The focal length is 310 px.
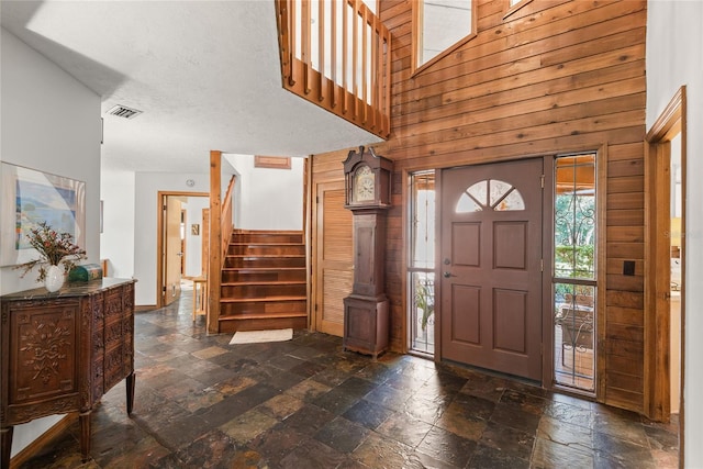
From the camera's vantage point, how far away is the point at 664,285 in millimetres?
2172

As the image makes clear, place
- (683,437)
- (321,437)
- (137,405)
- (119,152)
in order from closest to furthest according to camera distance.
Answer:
1. (683,437)
2. (321,437)
3. (137,405)
4. (119,152)

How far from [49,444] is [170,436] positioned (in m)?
0.72

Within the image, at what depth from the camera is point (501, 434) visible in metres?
2.00

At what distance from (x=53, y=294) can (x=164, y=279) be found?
3.98 meters

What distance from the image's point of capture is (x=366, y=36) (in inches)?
125

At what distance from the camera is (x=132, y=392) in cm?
222

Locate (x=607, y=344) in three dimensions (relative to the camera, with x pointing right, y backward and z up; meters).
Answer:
(1.96, -2.37, -0.84)

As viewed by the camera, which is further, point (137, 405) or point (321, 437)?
point (137, 405)

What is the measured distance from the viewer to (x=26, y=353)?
166 cm

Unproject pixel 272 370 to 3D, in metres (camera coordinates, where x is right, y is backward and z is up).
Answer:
(-0.75, -2.95, -1.30)

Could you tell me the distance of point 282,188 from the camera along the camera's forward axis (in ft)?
21.0

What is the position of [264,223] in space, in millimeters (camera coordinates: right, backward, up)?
(-1812, -6422, 228)

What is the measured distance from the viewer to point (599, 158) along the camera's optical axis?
7.85 ft

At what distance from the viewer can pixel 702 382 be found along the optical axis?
117 centimetres

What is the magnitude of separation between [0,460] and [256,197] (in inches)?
203

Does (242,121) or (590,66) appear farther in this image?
(242,121)

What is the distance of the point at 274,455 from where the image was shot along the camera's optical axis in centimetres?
182

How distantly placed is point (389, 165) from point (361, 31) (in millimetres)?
1407

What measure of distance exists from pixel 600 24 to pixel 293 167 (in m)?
5.18

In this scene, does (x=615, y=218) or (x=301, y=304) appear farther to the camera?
(x=301, y=304)

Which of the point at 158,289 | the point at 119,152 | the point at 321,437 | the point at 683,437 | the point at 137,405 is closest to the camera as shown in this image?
the point at 683,437

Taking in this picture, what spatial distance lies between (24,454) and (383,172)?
332 cm
